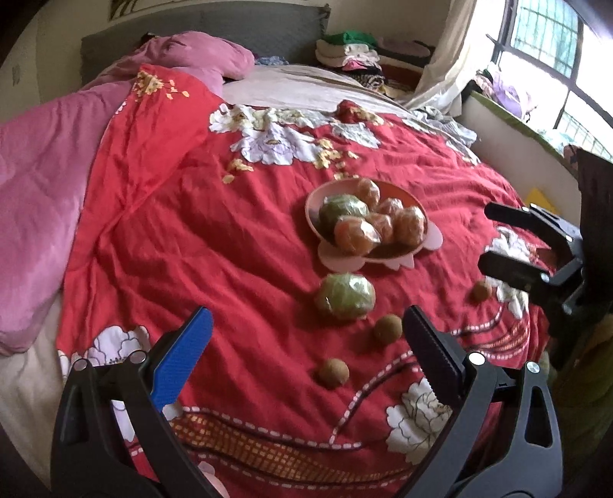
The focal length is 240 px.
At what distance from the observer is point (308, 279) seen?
21.6 cm

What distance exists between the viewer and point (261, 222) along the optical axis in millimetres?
243

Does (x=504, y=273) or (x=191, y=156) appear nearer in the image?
(x=504, y=273)

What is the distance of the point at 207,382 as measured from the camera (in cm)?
13.8

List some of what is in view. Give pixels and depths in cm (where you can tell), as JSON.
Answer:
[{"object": "window ledge", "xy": [509, 126]}, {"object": "quilt", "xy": [255, 344], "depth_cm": 16.2}, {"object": "pink duvet", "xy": [42, 199]}, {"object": "pink bowl", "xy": [415, 251], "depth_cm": 23.7}]

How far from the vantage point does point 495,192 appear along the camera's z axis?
36.6 cm

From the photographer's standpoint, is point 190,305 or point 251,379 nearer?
point 251,379

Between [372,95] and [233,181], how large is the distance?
2.903ft

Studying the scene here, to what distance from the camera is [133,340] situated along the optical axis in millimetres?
142

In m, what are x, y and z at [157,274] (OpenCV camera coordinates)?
(-0.140, 0.027, 0.189)

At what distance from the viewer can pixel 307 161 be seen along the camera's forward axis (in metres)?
0.34

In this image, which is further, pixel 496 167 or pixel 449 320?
pixel 496 167

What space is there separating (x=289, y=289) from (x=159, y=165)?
0.847ft

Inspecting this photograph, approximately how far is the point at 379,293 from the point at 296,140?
293mm

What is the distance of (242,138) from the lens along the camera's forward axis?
0.37m

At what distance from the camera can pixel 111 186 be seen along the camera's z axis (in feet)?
0.68

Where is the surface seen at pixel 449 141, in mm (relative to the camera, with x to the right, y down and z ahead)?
(414, -302, 544)
